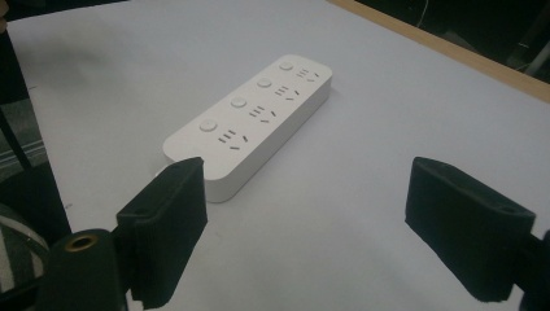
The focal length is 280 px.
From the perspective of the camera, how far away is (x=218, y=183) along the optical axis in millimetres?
214

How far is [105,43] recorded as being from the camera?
1.317 ft

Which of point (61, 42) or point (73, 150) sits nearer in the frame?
point (73, 150)

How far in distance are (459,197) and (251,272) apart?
157 mm

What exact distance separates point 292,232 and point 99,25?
0.446 meters

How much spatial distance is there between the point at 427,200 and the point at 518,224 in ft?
0.079

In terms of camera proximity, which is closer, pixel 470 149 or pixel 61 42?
pixel 470 149

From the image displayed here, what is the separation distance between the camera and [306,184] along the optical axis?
0.252m

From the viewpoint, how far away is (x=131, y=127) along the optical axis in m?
0.289

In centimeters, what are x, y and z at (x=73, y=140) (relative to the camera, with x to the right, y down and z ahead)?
(-19.6, -1.4, 27.2)

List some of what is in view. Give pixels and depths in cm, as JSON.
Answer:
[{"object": "power strip", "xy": [251, 119], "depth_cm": 25.8}]

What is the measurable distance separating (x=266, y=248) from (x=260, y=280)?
0.024 metres

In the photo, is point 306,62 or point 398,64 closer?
point 306,62

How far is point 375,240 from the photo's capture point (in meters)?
0.219

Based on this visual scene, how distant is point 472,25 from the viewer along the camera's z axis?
187.7 cm

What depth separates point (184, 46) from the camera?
0.408 meters

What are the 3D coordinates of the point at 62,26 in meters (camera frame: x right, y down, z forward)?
(-0.323, -0.197, 0.427)

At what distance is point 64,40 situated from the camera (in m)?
0.400
